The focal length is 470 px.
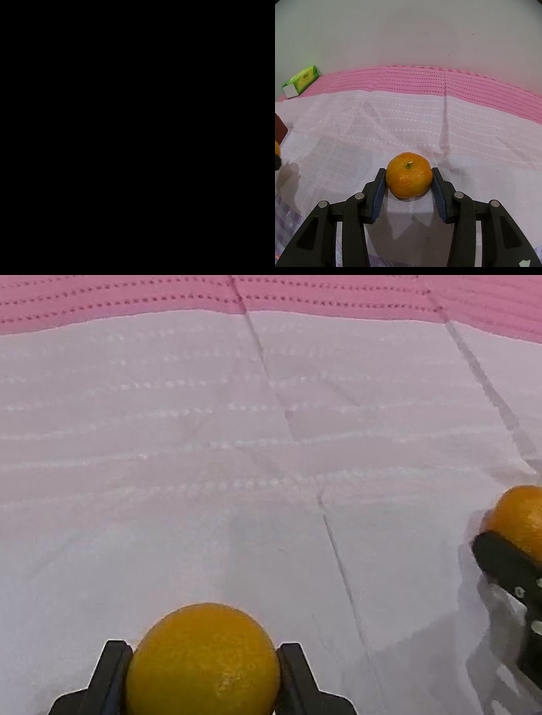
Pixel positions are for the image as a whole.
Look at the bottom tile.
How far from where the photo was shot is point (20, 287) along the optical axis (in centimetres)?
25.0

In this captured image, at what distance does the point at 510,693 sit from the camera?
0.175m

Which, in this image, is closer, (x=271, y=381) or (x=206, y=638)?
(x=206, y=638)

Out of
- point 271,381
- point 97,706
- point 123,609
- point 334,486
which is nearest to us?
point 97,706

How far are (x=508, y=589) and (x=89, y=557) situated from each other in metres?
0.173

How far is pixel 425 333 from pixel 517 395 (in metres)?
0.072

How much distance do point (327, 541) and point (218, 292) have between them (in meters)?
0.168

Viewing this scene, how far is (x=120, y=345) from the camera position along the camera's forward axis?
0.761 ft

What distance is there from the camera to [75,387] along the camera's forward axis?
0.213 meters

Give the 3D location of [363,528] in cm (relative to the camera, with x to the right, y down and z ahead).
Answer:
(4.0, 1.4, 20.2)

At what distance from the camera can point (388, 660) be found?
0.174m

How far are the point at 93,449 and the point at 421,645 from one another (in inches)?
6.42

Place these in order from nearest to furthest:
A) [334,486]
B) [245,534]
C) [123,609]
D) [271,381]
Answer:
[123,609], [245,534], [334,486], [271,381]

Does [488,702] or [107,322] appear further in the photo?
[107,322]

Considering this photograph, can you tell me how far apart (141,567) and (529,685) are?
17.8 cm

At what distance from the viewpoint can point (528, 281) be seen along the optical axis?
1.211 ft

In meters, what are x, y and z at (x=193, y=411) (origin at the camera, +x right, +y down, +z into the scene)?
(-0.035, -0.040, 0.217)

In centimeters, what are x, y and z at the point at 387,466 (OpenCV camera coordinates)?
(5.6, -1.4, 22.1)

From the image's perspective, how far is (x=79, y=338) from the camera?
0.231 m

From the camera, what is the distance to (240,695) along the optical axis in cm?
9.1

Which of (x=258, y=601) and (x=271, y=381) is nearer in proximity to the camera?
(x=258, y=601)

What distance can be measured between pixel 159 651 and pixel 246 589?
85 mm

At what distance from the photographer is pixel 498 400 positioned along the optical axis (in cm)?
26.3
